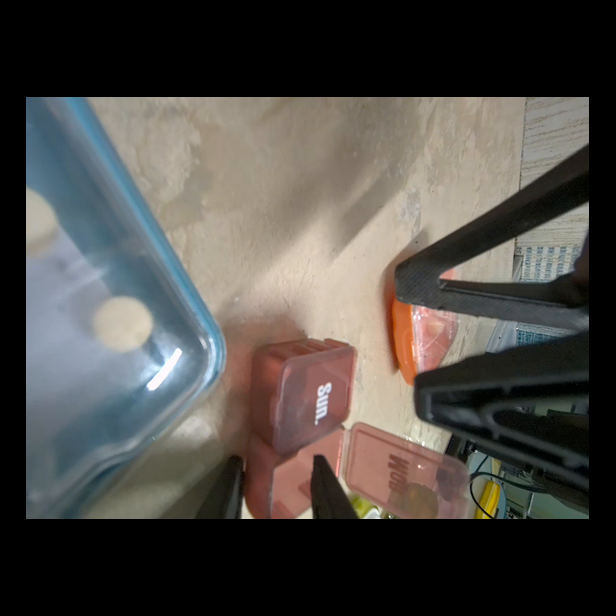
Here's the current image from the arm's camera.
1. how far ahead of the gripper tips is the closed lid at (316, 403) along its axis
Roughly 0.7 cm
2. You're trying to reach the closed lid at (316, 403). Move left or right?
Right
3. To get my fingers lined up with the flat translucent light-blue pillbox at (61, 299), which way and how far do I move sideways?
4.5 cm to the left
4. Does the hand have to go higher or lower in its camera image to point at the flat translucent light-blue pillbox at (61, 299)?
Up
